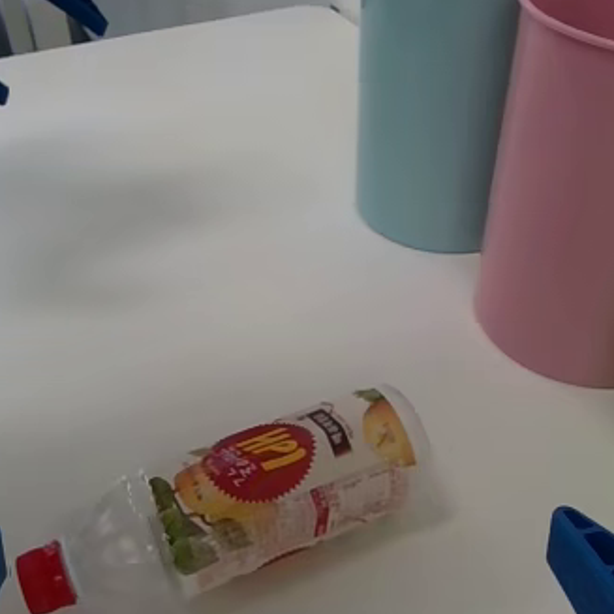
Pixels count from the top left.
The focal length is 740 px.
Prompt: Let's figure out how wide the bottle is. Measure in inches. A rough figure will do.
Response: 3

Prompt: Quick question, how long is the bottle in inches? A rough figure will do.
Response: 8

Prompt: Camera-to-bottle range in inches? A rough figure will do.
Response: 14

